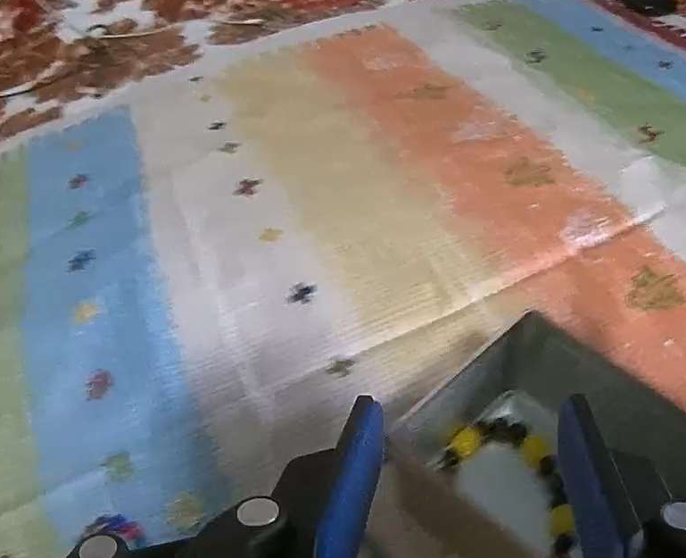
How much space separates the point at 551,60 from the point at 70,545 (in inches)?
23.31

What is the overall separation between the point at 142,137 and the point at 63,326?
0.217m

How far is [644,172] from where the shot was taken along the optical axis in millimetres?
380

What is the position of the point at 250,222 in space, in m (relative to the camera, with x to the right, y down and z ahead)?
(-0.067, -0.040, 0.388)

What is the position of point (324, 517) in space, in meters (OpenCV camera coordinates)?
(-0.004, 0.037, 0.081)

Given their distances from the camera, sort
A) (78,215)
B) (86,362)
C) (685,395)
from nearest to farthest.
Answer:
(685,395) < (86,362) < (78,215)

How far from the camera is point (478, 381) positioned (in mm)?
243

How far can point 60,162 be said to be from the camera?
48.9 cm

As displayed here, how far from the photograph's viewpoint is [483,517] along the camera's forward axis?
17.6cm

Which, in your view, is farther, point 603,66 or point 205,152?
point 603,66

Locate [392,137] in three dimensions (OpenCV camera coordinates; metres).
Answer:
(0.039, -0.116, 0.440)

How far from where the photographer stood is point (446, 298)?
32.7 centimetres

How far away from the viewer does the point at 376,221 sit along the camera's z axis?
1.233 ft

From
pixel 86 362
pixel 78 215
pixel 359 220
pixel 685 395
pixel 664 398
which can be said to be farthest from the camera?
pixel 78 215

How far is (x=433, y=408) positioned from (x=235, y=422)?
12.1 cm

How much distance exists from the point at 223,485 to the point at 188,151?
299mm

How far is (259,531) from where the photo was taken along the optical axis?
7.7 centimetres

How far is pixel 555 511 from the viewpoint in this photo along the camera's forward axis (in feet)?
0.758

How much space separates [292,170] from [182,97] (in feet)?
0.656

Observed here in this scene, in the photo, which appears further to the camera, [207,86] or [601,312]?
[207,86]

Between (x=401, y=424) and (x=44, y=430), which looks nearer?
(x=401, y=424)

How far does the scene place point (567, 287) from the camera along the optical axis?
32.0cm

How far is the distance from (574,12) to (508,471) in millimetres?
608
